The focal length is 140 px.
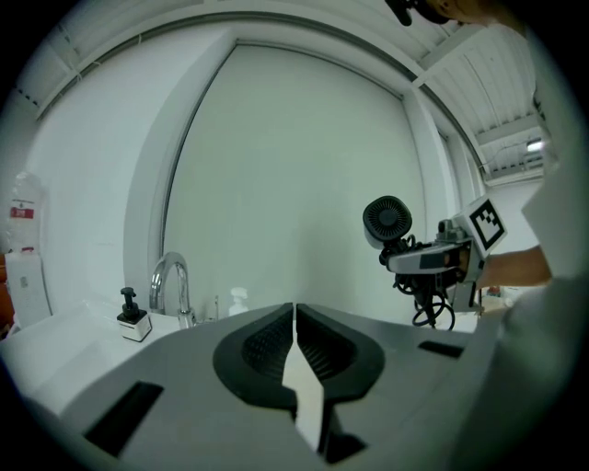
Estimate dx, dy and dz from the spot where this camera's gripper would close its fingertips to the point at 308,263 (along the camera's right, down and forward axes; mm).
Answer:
(48, 65, 451)

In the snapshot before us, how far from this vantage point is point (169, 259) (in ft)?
0.619

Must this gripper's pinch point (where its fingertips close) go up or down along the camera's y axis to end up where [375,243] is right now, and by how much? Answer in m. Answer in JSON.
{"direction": "up", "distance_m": 0.039}

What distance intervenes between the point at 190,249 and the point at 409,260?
0.627m

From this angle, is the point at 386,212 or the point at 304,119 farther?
the point at 304,119

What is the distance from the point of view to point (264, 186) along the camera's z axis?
1.737 ft

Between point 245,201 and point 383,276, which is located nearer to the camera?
point 245,201

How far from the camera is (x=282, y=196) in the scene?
1.788ft

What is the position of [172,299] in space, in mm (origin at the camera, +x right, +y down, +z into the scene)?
(-496, 262, 422)

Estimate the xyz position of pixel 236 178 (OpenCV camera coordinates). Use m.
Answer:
(-0.234, -0.226, 0.503)

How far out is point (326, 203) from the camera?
59.0 cm

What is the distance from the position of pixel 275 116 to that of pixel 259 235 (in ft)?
1.902

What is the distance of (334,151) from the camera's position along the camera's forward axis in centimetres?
61.4

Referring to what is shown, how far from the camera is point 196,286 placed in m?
0.452

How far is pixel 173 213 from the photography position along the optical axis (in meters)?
0.440

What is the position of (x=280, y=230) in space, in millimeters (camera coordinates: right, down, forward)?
(-58, -18, 538)

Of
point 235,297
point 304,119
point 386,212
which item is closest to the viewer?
point 386,212

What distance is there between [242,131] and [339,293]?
860 millimetres

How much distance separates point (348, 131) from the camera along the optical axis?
646 millimetres

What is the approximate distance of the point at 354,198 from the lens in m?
0.630

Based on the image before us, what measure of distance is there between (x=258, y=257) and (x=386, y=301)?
763 mm

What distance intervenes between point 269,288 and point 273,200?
0.350 metres

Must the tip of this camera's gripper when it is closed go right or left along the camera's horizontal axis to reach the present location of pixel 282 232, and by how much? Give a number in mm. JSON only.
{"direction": "left", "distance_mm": 59}

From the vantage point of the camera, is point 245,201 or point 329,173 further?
point 329,173

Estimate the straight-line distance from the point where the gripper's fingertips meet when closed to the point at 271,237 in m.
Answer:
0.433

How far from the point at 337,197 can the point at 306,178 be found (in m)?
0.161

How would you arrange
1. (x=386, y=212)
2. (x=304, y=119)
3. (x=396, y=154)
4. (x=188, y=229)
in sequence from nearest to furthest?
(x=386, y=212)
(x=188, y=229)
(x=304, y=119)
(x=396, y=154)
